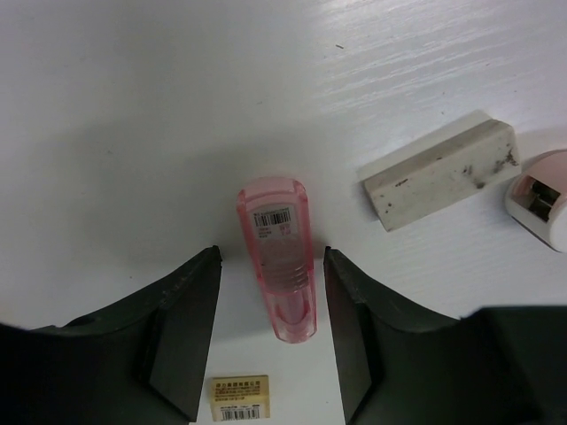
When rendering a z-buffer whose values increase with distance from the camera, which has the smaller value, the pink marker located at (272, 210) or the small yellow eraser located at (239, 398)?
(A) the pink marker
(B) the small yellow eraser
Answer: A
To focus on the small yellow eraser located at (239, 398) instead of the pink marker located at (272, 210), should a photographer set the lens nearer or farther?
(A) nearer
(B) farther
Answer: B
